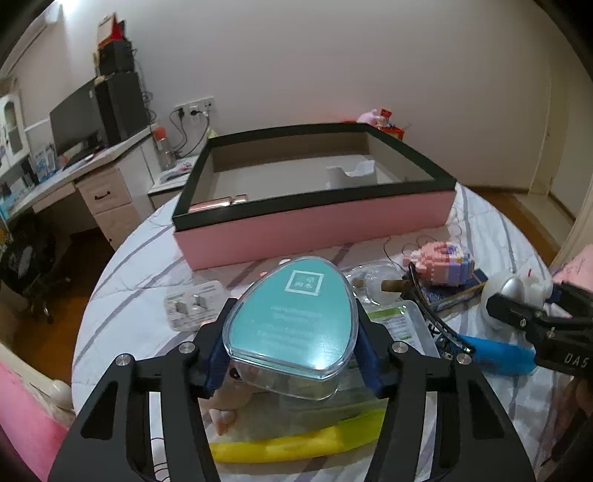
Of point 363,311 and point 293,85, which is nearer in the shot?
point 363,311

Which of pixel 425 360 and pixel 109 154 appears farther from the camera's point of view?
pixel 109 154

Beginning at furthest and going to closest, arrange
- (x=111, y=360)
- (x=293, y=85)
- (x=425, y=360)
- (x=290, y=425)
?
1. (x=293, y=85)
2. (x=111, y=360)
3. (x=290, y=425)
4. (x=425, y=360)

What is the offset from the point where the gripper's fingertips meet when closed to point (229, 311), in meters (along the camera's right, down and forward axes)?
(-0.027, -0.005, -0.033)

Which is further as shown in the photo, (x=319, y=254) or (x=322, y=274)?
(x=319, y=254)

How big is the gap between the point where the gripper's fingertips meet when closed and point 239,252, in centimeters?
8.0

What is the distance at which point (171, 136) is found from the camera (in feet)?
3.690

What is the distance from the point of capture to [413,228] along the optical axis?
0.211 metres

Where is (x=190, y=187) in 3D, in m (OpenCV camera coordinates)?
(-0.105, -0.060, 0.218)

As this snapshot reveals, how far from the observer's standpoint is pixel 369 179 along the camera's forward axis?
20.3cm

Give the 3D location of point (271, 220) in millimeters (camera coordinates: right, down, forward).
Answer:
(-15, -18, 177)

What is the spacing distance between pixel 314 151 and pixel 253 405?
362mm

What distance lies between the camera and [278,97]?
42.74 inches

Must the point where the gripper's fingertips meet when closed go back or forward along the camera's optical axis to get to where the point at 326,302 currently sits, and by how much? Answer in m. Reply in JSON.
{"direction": "back", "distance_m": 0.035}

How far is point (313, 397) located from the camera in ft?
0.269

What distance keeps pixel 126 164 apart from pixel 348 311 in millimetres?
1098

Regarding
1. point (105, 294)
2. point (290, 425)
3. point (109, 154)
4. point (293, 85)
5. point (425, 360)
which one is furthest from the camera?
point (293, 85)

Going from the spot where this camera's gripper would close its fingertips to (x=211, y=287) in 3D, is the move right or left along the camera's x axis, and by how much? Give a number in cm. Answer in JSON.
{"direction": "left", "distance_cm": 4.6}

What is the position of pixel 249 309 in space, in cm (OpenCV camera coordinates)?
(-1.8, 2.8, 9.4)

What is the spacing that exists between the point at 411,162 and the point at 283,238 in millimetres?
203

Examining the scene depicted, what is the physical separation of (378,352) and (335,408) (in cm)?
4.6

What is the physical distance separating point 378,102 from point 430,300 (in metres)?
1.422

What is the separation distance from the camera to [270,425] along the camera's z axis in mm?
97

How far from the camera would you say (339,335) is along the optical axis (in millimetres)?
83

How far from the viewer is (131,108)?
0.798 metres

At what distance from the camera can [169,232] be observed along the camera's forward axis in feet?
0.787

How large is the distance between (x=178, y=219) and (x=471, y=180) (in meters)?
2.310
